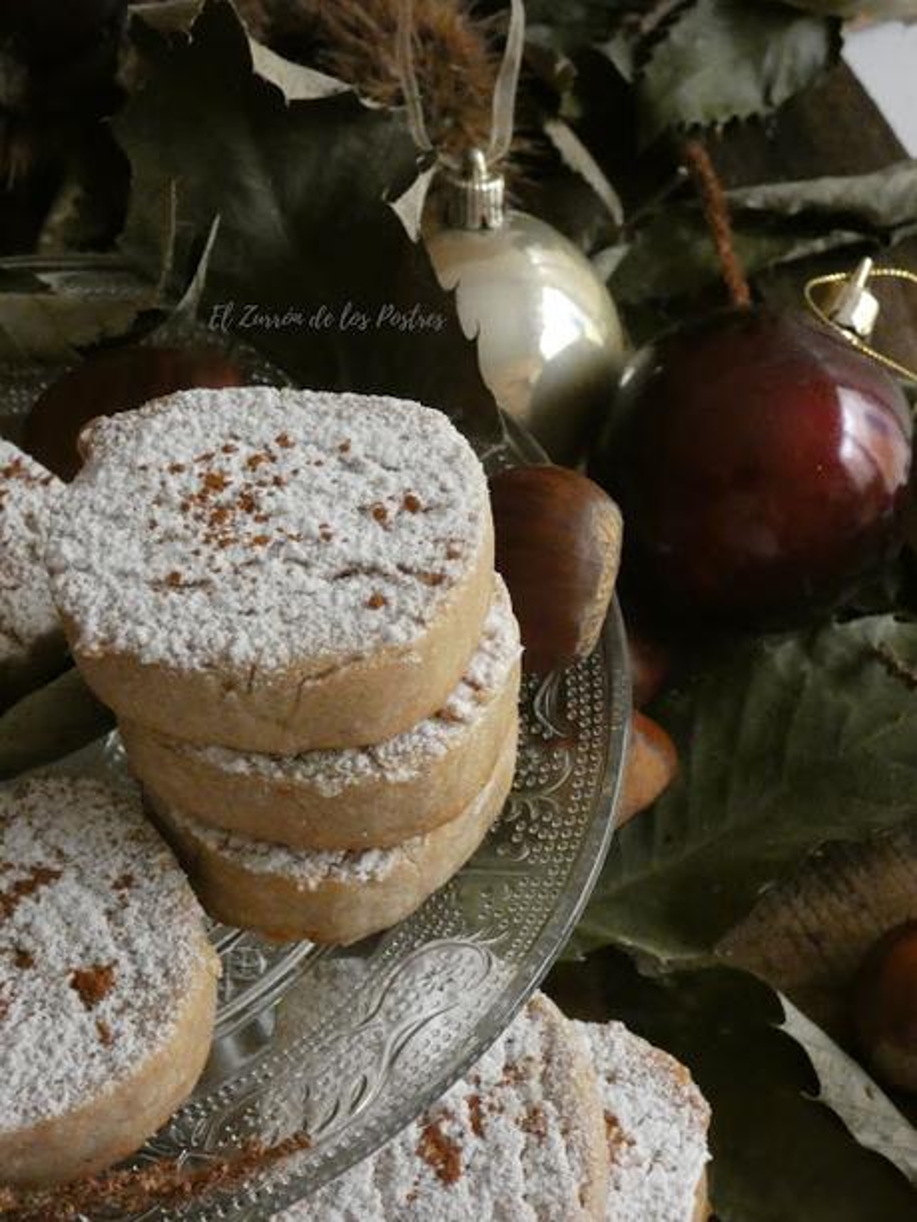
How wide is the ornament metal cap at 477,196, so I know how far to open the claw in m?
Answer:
0.009 m.
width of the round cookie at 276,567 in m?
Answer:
0.053 m.
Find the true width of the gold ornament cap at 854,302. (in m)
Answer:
0.009 m.
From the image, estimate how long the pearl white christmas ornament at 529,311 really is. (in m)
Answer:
0.048 m.
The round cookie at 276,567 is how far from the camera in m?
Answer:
0.309 m.
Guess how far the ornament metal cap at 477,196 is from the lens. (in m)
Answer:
0.406 m.
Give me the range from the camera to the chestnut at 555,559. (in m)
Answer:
0.353 m.
